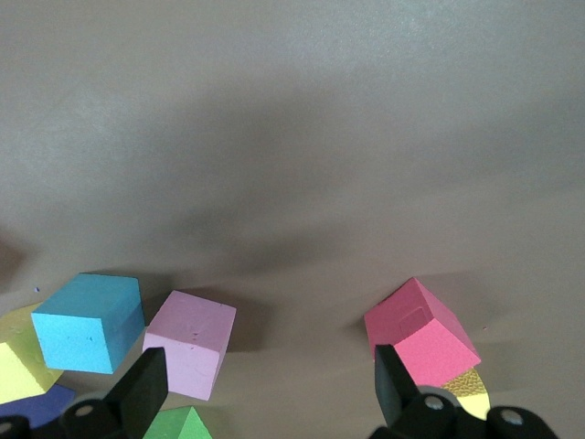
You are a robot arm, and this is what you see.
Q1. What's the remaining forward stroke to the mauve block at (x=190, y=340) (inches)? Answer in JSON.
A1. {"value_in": 4.6}

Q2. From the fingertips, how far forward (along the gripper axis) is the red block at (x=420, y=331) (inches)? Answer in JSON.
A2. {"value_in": 3.8}

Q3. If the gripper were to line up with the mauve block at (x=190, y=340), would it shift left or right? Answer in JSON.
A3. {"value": "left"}

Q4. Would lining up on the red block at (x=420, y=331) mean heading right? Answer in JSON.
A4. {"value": true}

